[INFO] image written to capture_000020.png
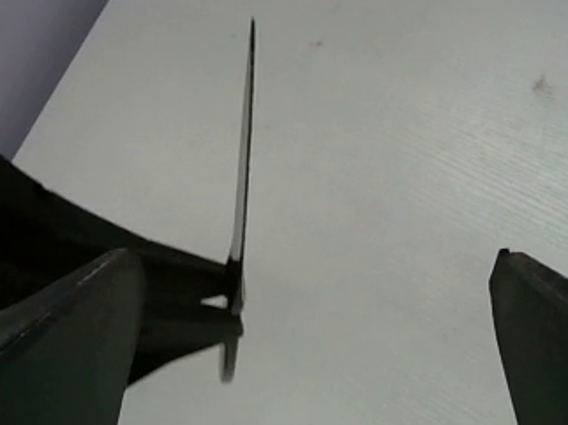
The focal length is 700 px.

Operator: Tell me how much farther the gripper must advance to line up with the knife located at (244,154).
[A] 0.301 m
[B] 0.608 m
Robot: [A] 0.301 m
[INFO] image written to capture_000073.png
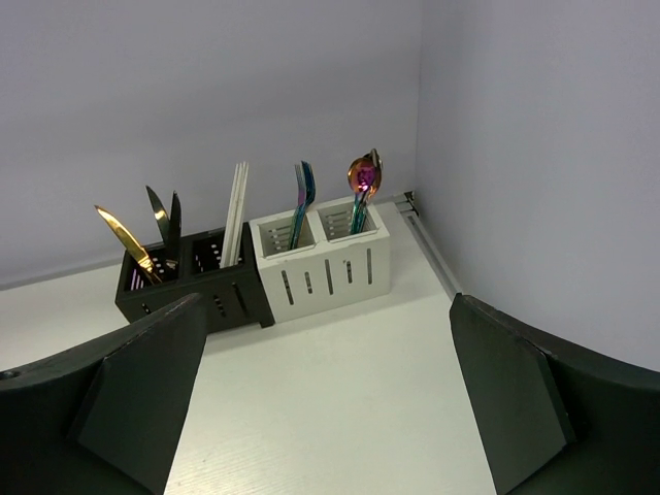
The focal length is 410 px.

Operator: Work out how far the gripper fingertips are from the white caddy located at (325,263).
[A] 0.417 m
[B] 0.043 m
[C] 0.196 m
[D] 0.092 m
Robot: [A] 0.417 m
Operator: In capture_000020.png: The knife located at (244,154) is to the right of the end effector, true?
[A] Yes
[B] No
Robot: [B] No
